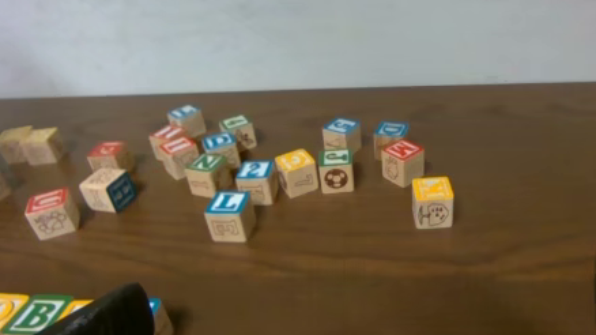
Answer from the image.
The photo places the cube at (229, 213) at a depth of 34.7 centimetres.
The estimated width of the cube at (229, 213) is 3.9 centimetres.
